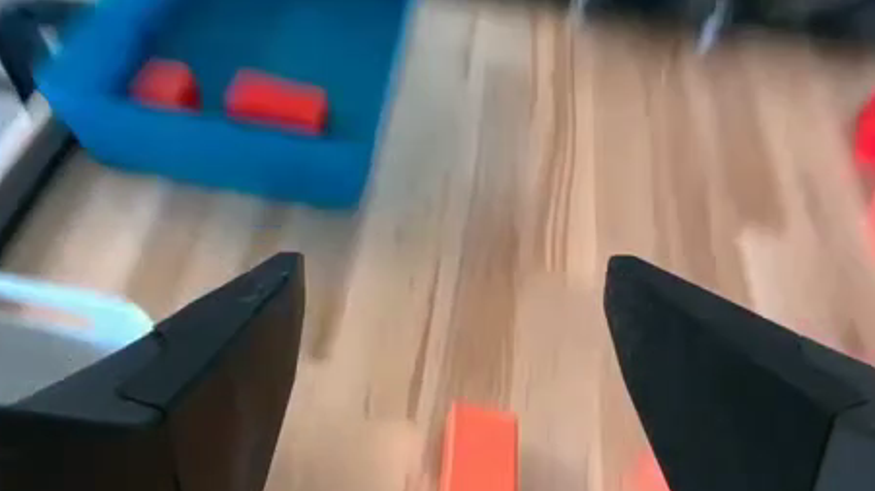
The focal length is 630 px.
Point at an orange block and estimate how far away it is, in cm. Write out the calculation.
Position in the image: (480, 433)
Endpoints: (443, 460), (517, 460)
Size in the image = 517 - 443 = 74 px
Physical size ≈ 3.0 cm
Distance = focal length * physical size / size in the image = 630 * 3.0 / 74 = 25.5 cm
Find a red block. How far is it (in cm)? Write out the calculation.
Position in the image: (274, 101)
Endpoints: (227, 90), (327, 115)
Size in the image = sqrt((327 - 227)^2 + (115 - 90)^2) = 103 px
Physical size ≈ 6.5 cm
Distance = focal length * physical size / size in the image = 630 * 6.5 / 103 = 39.8 cm
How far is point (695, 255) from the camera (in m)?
0.367
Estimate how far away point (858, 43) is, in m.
0.503
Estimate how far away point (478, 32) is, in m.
0.488
